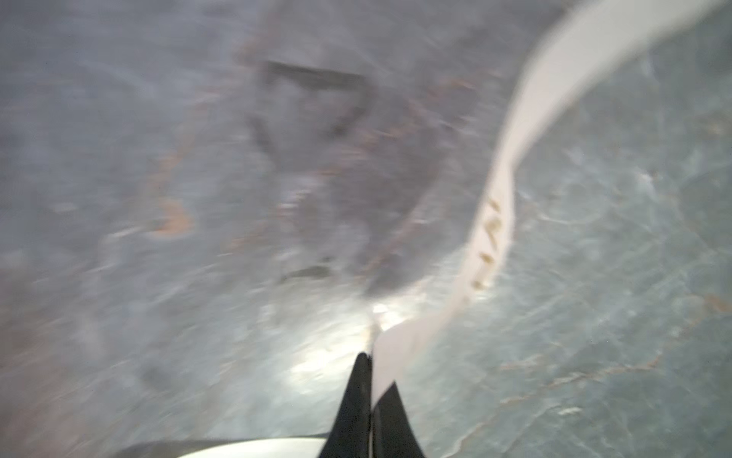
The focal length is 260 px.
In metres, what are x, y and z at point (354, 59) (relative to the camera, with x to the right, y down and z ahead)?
(-0.006, -0.055, 0.094)

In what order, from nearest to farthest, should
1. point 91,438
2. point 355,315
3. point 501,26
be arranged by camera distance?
point 501,26, point 355,315, point 91,438

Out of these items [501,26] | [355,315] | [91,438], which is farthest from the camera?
[91,438]

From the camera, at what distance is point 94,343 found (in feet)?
0.428

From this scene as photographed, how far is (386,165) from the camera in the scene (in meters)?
0.103

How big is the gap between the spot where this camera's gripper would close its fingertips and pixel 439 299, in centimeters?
4.2

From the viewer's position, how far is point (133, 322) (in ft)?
0.414

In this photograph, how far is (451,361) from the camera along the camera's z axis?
12.3 cm

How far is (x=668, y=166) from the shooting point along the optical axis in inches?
3.87

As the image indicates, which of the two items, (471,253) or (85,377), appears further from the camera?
(85,377)

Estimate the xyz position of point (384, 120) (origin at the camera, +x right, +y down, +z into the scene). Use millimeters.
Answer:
(6, -36, 99)

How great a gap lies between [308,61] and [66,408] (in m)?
0.216

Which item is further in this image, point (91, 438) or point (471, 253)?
point (91, 438)

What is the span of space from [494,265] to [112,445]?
22.9 cm

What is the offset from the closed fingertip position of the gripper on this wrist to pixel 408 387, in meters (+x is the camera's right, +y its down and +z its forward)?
(0.020, 0.028, 0.034)

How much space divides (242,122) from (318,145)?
0.102 feet

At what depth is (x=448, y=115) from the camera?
98mm

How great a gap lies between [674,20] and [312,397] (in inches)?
8.08

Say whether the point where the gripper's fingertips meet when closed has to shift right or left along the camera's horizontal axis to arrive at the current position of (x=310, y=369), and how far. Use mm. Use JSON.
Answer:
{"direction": "left", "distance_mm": 28}

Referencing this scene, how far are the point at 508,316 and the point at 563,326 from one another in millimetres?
26

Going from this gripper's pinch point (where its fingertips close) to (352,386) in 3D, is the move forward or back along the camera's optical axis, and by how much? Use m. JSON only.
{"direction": "back", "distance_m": 0.020}

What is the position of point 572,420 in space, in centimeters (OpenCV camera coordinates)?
(10.1, 9.4, 12.9)

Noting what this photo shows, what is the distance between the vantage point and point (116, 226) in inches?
4.51

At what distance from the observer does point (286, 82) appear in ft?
0.319

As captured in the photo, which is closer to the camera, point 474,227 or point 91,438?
point 474,227

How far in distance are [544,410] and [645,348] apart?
0.053m

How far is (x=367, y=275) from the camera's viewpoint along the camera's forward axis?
4.51 inches
